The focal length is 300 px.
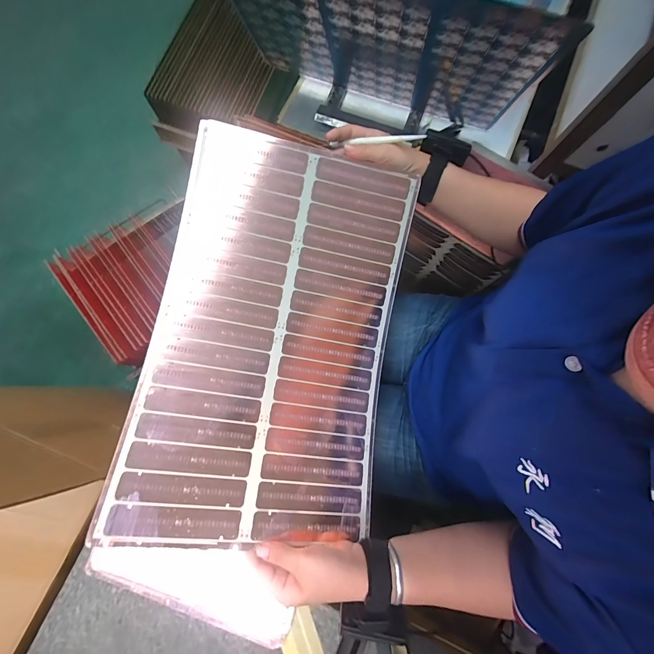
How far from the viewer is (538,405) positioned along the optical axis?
249 millimetres

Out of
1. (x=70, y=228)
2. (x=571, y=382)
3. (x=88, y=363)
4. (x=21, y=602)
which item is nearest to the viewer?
(x=571, y=382)

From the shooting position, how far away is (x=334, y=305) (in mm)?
440

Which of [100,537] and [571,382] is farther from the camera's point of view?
[100,537]

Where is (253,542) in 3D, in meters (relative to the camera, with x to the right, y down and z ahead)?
(-0.084, 0.246, 0.344)

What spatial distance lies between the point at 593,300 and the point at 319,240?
1.026 ft

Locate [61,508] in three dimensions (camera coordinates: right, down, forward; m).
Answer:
(-0.412, 0.281, 0.468)

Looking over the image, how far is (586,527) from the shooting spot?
204mm

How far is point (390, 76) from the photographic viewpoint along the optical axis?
1.717 feet

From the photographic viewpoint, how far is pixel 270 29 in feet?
1.645

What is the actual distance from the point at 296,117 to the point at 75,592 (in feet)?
2.979

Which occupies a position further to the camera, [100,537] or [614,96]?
[614,96]

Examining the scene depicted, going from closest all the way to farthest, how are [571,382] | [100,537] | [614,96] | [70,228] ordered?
[571,382], [100,537], [614,96], [70,228]

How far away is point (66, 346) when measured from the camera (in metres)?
1.103

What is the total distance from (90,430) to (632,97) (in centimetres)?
101.7

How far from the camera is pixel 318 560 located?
0.318 meters

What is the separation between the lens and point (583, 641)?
21.5cm

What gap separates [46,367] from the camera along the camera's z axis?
1082 millimetres

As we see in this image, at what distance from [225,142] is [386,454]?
0.526 meters

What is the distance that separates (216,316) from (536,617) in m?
0.462

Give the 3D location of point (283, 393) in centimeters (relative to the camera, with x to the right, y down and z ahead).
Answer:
(-5.9, 9.0, 41.0)

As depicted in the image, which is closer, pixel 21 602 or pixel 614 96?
pixel 614 96

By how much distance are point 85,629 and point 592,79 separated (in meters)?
1.110
